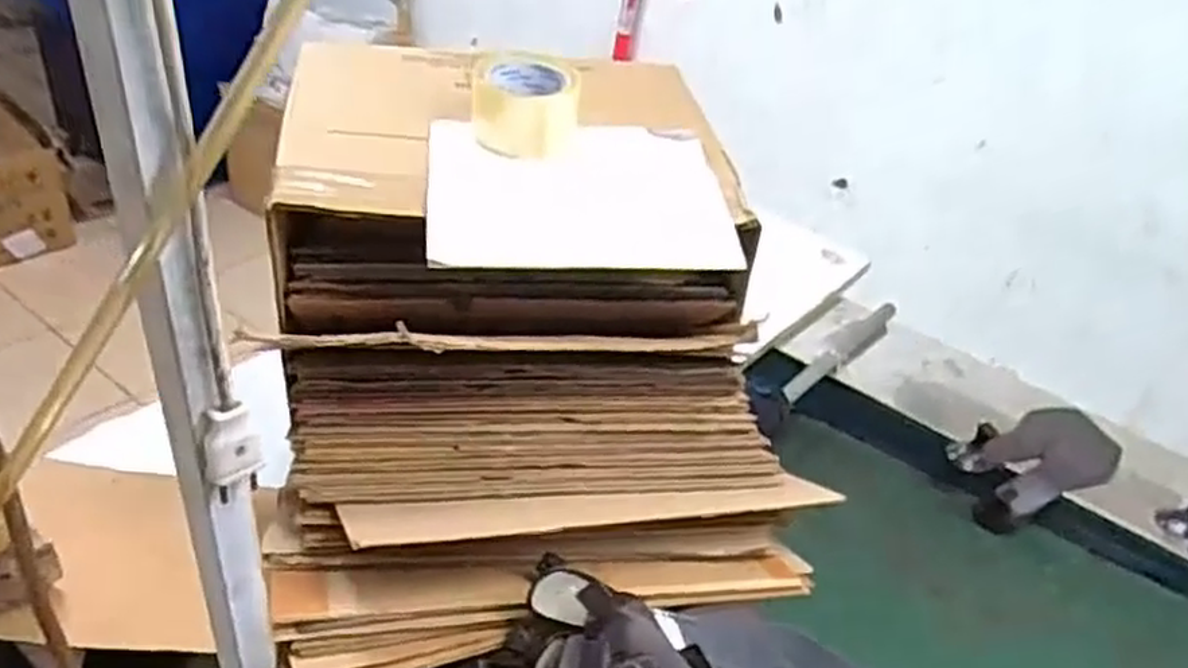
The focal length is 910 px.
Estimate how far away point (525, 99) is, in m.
0.877
